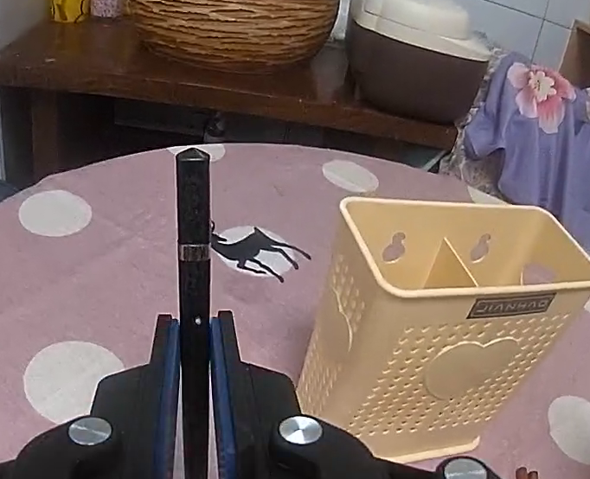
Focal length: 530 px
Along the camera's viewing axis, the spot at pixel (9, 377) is 30.1 cm out.
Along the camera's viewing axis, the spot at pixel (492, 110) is 86.0 cm out.
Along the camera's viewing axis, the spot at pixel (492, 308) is 23.4 cm out.
